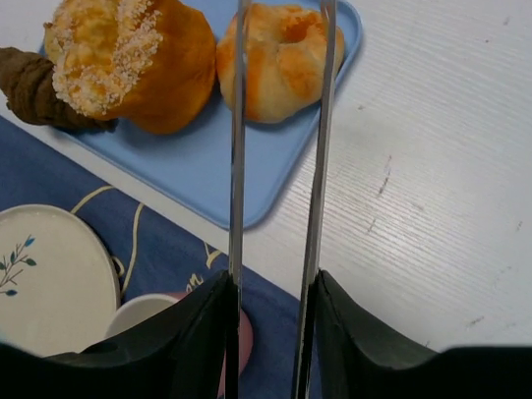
The side of the gripper that the dark brown twisted pastry @ <29, 88> is on is the left.
Lining my fingers up with the sugar-crusted orange bun @ <132, 58> takes a sideways move of 10.5cm left.
From the fingertips, the distance to the small golden round roll @ <282, 53> comes to 21.9cm.
Ignoring sideways offset, the sugar-crusted orange bun @ <132, 58> is ahead of the fingertips along the approach axis by 18.2cm.
